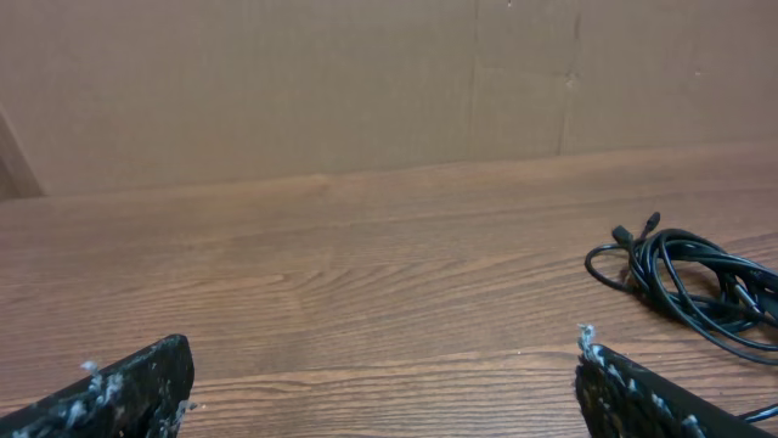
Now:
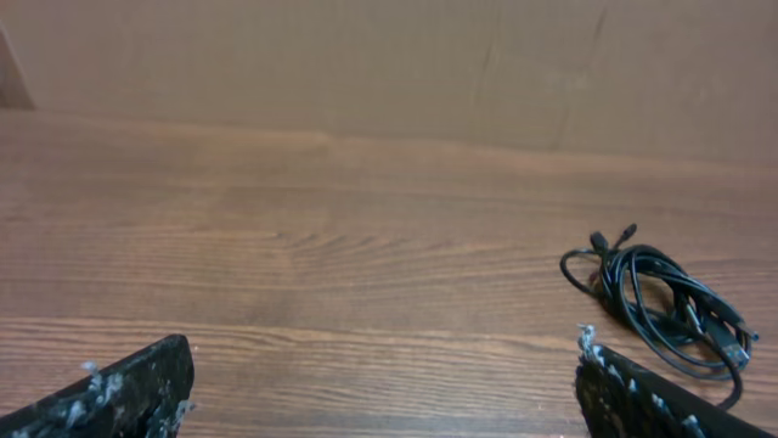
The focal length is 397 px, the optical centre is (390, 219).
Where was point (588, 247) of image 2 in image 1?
[612, 242]
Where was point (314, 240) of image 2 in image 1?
[321, 277]
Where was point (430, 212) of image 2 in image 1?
[439, 233]
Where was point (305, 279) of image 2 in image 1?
[315, 318]
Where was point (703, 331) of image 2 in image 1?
[761, 311]
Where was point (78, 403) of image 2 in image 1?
on the gripper
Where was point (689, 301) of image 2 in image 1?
[737, 280]
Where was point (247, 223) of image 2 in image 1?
[251, 271]
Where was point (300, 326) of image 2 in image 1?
[314, 368]
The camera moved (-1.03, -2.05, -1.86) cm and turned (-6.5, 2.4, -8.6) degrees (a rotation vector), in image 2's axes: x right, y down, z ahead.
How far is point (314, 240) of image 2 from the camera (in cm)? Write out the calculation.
In image 1: (321, 277)
Lens distortion: small
Corrected for the turn = (321, 277) rotated by (6.5, -2.4, 8.6) degrees = (300, 220)
Disparity in y = 220 - 240 = -20 px
Pixels from centre = 220 - 219 = 1 px
Depth = (focal length · move down - pixels from centre · move ahead) / disparity = (397 · (-2.05) - 1 · (-1.86)) / (-20) = (-813.85 - (-1.86)) / (-20) = -811.99 / (-20) = 40.6 cm
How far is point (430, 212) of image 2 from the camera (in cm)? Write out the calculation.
In image 1: (439, 233)
Lens distortion: small
Corrected for the turn = (439, 233) rotated by (6.5, -2.4, 8.6) degrees = (423, 194)
Disparity in y = 194 - 212 = -18 px
Pixels from centre = 194 - 219 = -25 px
Depth = (focal length · move down - pixels from centre · move ahead) / disparity = (397 · (-2.05) - (-25) · (-1.86)) / (-18) = (-813.85 - 46.5) / (-18) = -860.35 / (-18) = 47.8 cm
